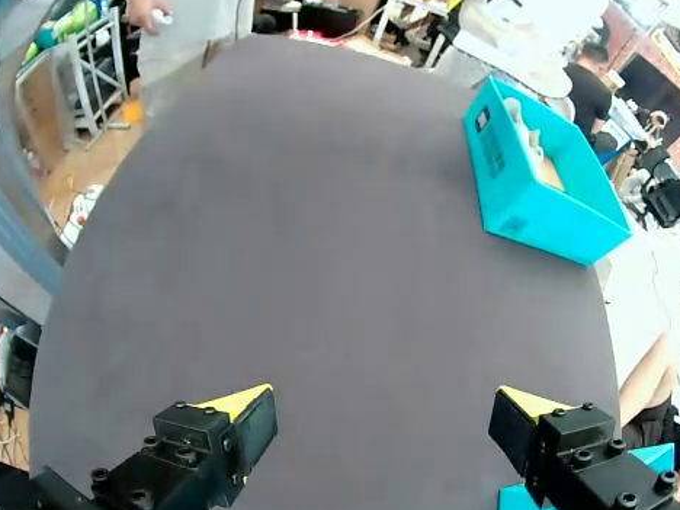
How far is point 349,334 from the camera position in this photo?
35.1 centimetres

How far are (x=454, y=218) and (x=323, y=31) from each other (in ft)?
7.277

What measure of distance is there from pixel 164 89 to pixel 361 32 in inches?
78.89

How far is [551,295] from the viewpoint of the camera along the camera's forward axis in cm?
44.4

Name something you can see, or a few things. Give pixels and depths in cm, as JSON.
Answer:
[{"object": "table", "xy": [307, 243], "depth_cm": 40.3}, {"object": "shoebox", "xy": [539, 199], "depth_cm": 39.0}]

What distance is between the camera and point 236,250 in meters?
0.379

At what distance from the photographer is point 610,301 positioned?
100.8cm

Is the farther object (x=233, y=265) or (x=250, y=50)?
(x=250, y=50)

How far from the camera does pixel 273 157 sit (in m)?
0.472

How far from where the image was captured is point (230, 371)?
304mm

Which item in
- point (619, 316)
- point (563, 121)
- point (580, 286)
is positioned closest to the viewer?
point (580, 286)

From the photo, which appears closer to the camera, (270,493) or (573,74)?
(270,493)

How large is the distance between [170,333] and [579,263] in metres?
0.733

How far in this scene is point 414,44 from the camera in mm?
2150

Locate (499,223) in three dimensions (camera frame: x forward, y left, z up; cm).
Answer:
(45.6, -26.0, 5.7)

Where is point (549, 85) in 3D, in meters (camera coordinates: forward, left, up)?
(0.387, -0.353, 0.317)

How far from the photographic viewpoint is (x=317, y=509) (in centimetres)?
24.1

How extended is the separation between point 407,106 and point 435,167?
20.4 centimetres
